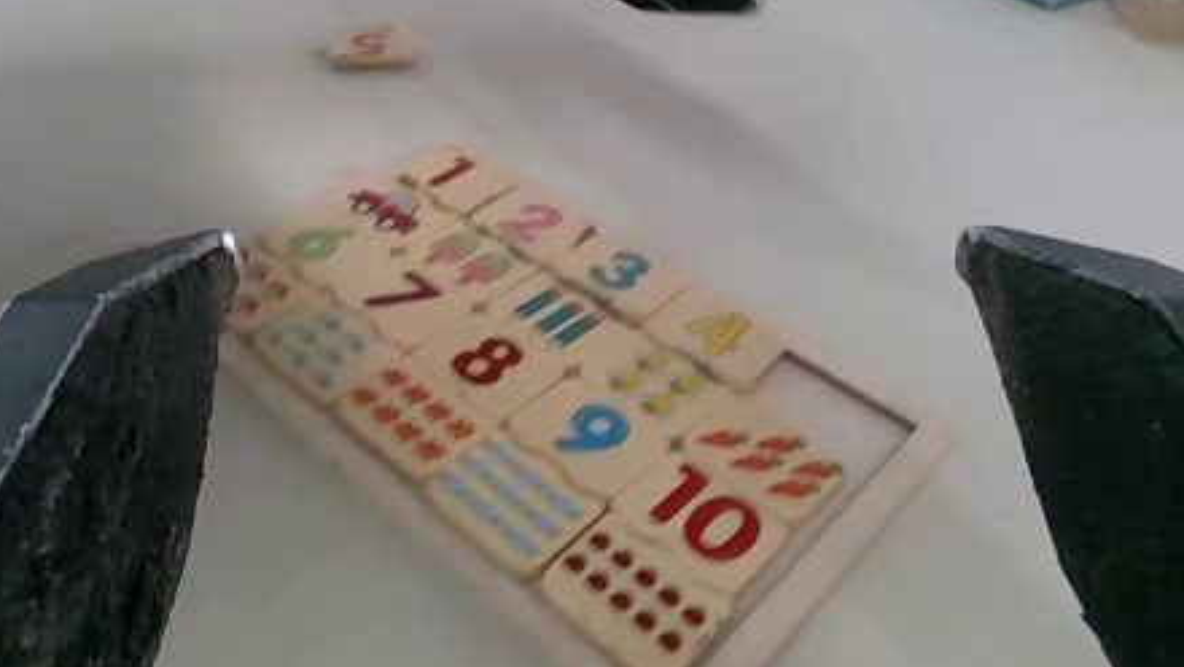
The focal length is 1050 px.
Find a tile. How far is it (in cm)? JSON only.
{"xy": [625, 593], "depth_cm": 23.1}
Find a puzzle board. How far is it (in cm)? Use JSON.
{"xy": [633, 458], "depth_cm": 26.3}
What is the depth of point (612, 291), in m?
0.316
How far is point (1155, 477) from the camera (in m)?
0.073
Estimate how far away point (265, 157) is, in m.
0.377
